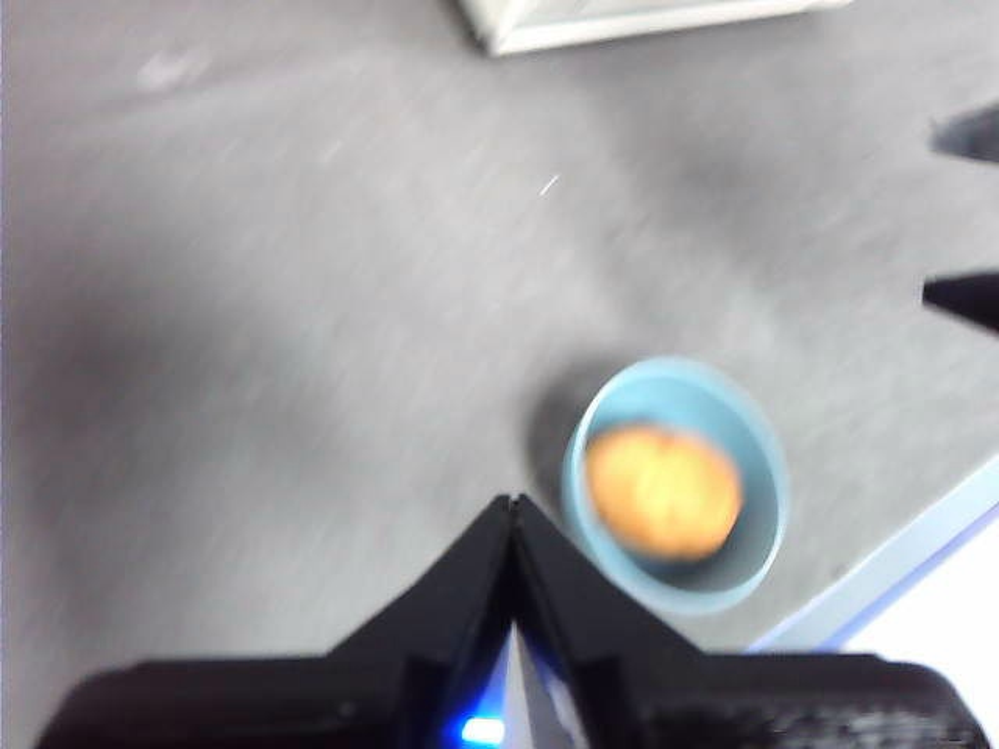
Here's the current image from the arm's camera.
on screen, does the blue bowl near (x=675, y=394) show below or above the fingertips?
above
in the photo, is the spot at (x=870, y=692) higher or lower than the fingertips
lower
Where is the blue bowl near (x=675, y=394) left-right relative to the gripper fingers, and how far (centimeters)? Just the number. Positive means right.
+8.9
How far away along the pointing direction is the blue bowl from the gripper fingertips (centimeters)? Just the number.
25.5
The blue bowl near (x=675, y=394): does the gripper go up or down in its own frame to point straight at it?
down
